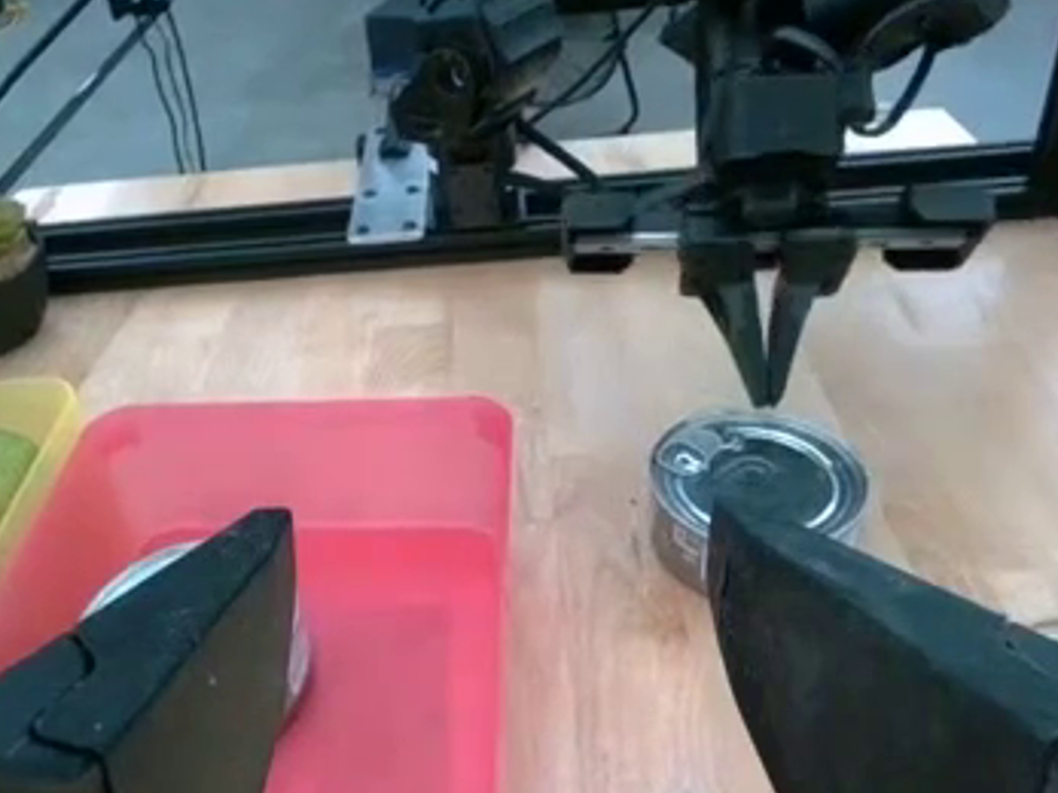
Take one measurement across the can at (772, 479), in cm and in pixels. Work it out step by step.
True span ≈ 8.7 cm
Opposite edges: (654, 516), (856, 454)
Span in pixels = √((856 − 654)² + (516 − 454)²) = 211 px
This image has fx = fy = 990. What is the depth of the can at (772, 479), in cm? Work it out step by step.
Depth = focal length × true span / span in pixels = 990 × 8.7 / 211 = 40.8 cm
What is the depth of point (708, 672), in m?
0.368
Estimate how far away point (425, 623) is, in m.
0.402
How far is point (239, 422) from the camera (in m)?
0.446
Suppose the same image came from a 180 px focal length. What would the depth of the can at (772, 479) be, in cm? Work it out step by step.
Depth = focal length × true span / span in pixels = 180 × 8.7 / 211 = 7.4 cm
